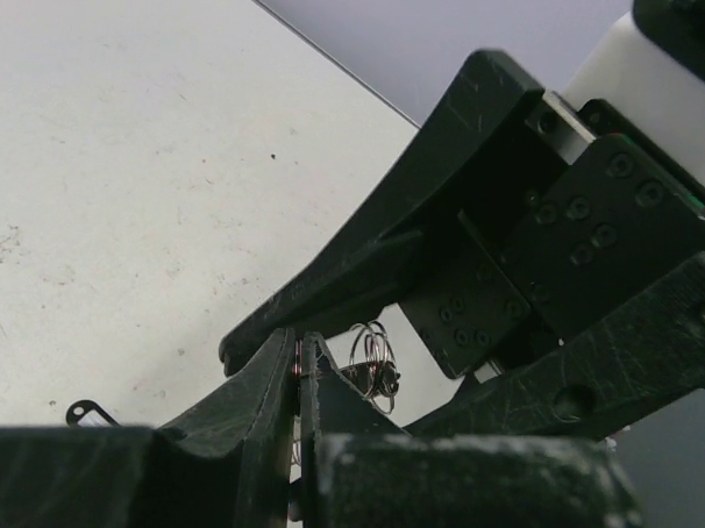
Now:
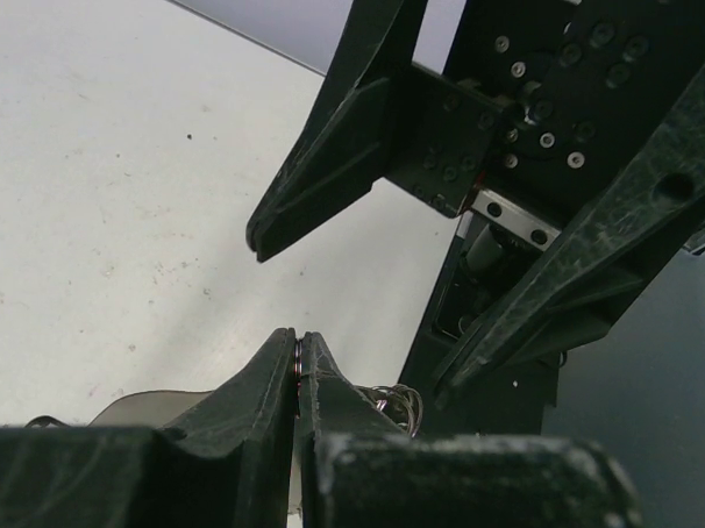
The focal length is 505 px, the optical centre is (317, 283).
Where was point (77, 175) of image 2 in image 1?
[163, 172]
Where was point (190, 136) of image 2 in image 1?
[273, 156]
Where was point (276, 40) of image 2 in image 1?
[371, 77]
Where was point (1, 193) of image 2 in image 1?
[92, 175]
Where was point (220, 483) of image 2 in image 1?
on the gripper
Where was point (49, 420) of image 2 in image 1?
[92, 405]
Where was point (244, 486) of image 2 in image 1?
on the gripper
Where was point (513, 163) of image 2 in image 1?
moved
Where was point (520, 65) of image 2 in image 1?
moved
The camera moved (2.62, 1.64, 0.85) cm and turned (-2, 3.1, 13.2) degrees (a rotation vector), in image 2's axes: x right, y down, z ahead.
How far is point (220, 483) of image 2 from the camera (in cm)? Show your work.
Match in image 1: it moves with the camera, so can't triangulate
Estimated depth ≈ 4.6 cm
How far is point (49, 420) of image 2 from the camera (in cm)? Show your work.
Match in image 1: (92, 405)
Lens distortion: small
Without the rotation = (92, 405) rotated by (2, -3.1, -13.2) degrees = (94, 441)
Disparity in x = 94 − 49 = 45 px
Pixels from centre = 94 − 317 = -223 px
Depth = (focal length × move right − pixels from centre × move ahead) / disparity = (505 × 2.62 − (-223) × 0.85) / 45 = (1323.1 − (-189.55)) / 45 = 1512.65 / 45 = 33.6 cm
